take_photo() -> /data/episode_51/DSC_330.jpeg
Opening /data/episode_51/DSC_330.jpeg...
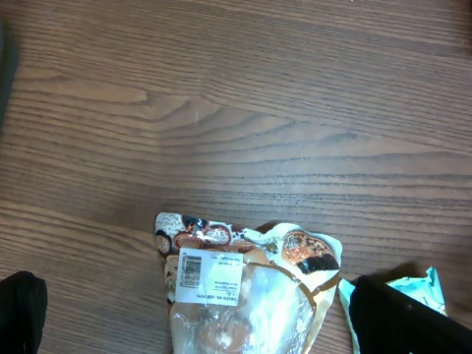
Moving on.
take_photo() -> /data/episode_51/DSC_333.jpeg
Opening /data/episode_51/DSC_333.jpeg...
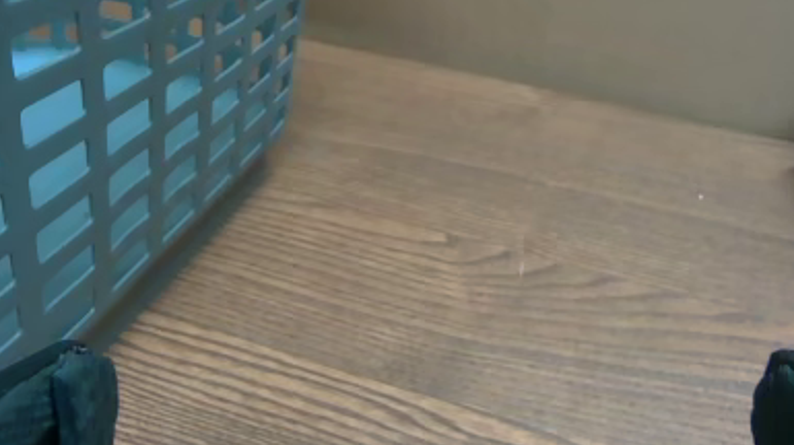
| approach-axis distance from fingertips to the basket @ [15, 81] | 106 millimeters |
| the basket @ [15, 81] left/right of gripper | left |
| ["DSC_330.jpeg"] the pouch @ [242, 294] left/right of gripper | right |
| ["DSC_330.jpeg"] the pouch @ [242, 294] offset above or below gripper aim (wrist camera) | down 118 millimeters |
